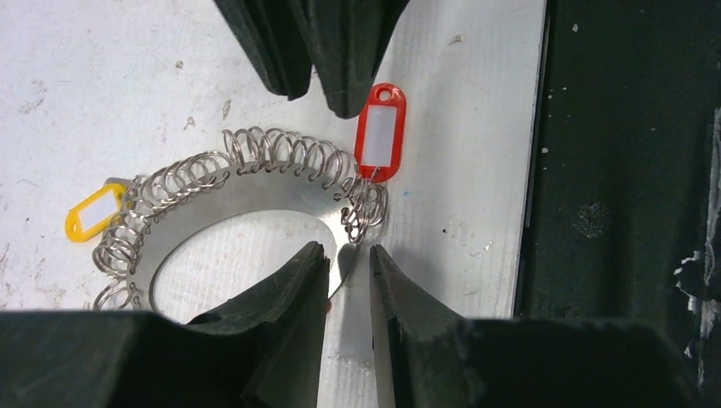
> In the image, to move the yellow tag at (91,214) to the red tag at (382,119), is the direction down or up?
Up.
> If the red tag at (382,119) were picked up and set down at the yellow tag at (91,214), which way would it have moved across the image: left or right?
Left.
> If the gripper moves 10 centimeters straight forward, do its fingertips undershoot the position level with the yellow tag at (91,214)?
No.
